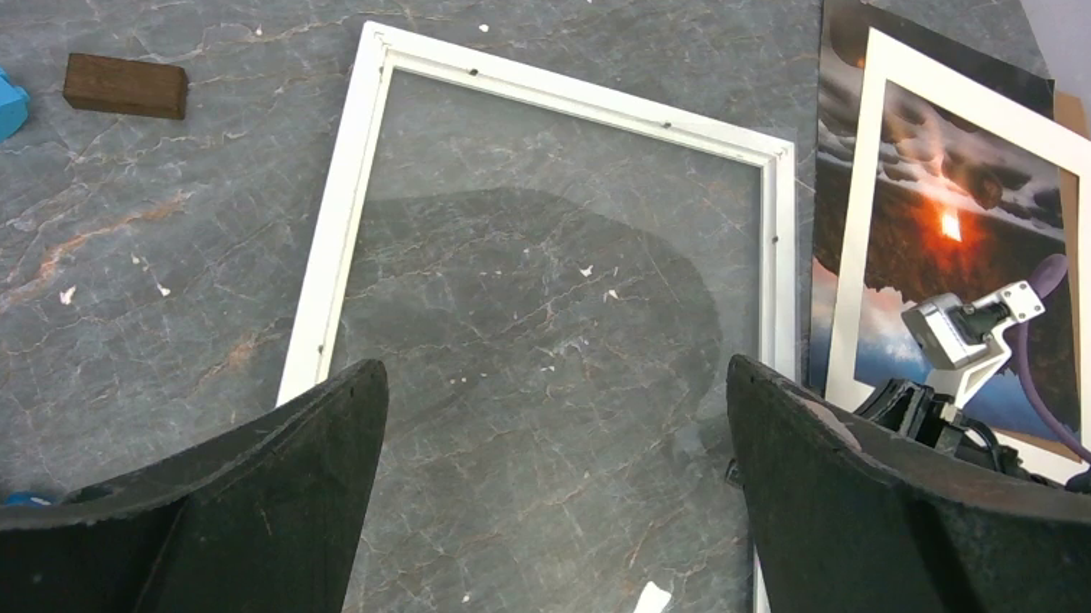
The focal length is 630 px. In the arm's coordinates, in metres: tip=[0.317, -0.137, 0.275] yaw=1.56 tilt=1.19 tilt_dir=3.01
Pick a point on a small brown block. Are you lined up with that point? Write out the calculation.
Small brown block: pixel (113, 84)
Where the gripper would land, going straight down: (437, 441)
Offset right in the image ~ -0.205 m
Offset up in the image ~ 0.203 m
Image right, in the arm's axes = (cos(yaw), sin(yaw)) = (cos(1.56), sin(1.56)) = (0.011, 1.000)
Image up, in the arm's axes = (-sin(yaw), cos(yaw)) = (-1.000, 0.011)
Move = offset right * image right + offset up * image up = -0.205 * (0.011, 1.000) + 0.203 * (-1.000, 0.011) = (-0.205, -0.203) m
Target = tip + move = (0.317, -0.137) + (-0.205, -0.203) = (0.112, -0.340) m
Length of the move = sqrt((-0.205)**2 + (-0.203)**2) = 0.289 m
Lined up (within 0.02 m)? 0.289 >= 0.02, so no
